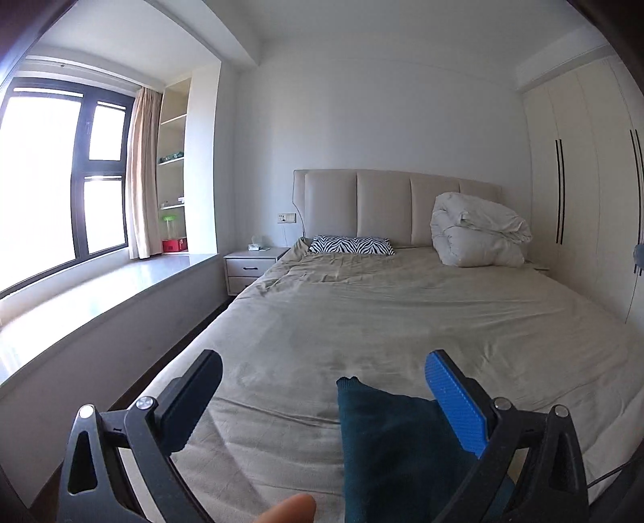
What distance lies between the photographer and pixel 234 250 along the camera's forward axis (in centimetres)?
245.1

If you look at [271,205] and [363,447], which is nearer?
[363,447]

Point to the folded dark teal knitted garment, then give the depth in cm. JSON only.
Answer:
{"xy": [386, 450], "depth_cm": 25.2}

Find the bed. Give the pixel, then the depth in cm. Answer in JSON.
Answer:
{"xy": [362, 322], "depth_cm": 67.7}

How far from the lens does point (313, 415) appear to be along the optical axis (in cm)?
32.4

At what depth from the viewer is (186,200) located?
208.4 centimetres

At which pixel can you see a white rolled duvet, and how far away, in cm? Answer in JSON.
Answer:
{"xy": [478, 233], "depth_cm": 123.7}

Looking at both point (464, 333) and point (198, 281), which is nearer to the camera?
point (464, 333)

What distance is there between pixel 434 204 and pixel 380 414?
1.89 metres

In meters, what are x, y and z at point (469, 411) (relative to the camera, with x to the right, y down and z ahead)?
(0.051, 0.047, 0.064)

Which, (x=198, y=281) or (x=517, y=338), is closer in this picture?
(x=517, y=338)

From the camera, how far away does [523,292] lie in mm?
819

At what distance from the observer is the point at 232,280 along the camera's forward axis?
2060 millimetres

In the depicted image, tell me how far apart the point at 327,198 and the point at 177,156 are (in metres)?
1.70

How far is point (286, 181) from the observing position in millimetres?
2336

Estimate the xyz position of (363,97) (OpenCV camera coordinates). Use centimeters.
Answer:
(42.7, -179.7, 199.5)

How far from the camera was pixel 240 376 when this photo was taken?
40.5 centimetres

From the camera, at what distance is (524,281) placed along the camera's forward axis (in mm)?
959

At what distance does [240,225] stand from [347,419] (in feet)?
8.11

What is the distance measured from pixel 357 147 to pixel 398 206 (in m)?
0.76

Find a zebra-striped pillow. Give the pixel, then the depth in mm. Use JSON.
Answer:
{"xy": [350, 245], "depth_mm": 1780}
